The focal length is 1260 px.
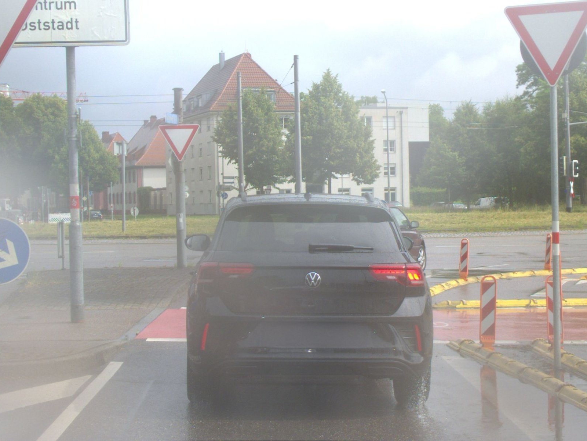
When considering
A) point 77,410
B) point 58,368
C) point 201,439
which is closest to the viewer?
point 201,439

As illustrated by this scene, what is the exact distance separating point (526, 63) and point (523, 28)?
1.29 feet

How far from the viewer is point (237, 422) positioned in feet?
27.4

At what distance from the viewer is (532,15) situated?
11.2 meters

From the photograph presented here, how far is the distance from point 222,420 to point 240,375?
0.31 meters

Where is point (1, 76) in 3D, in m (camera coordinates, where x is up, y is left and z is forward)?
(1.27, 2.59, 11.10)

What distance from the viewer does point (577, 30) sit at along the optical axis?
11.1 metres

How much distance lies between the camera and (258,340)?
8352mm

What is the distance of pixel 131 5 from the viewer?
15202mm

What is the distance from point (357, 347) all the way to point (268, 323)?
0.63 metres

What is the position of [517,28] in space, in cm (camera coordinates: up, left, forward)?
(173, -203, 1145)

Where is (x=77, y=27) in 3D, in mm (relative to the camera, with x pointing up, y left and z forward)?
(2310, 2615, 15148)

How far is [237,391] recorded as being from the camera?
837 cm

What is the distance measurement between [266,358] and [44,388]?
10.6ft

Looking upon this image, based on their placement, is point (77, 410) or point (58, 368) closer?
point (77, 410)

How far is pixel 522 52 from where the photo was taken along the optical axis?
11.6m

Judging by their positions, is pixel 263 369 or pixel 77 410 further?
pixel 77 410

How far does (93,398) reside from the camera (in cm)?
948

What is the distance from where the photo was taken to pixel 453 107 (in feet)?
37.3

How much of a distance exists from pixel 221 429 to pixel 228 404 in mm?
213

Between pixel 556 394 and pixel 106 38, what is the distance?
25.2ft

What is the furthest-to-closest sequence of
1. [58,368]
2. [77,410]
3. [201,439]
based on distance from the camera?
1. [58,368]
2. [77,410]
3. [201,439]
